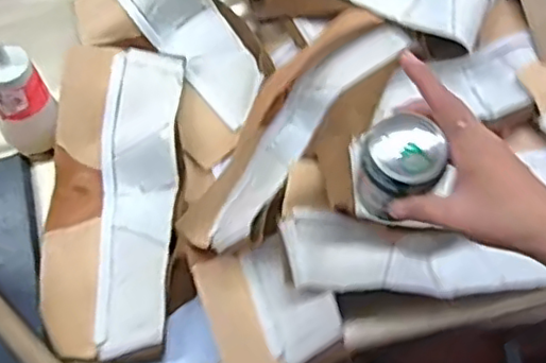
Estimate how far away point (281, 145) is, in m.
0.690
